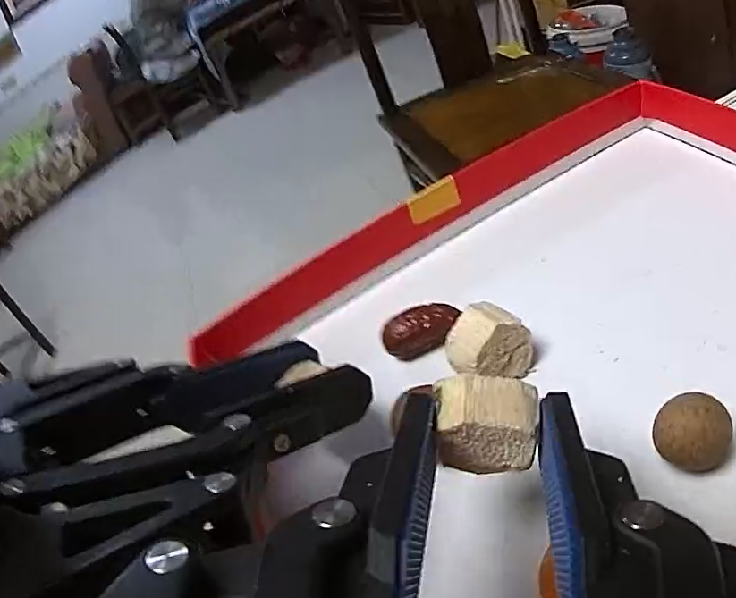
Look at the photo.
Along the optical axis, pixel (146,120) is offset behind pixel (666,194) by 364 cm.
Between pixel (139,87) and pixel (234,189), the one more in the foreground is pixel (234,189).
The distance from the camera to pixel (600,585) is 6 cm.
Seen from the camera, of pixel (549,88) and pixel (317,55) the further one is pixel (317,55).
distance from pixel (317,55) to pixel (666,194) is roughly 396 cm
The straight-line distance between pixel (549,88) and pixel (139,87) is 356 cm.
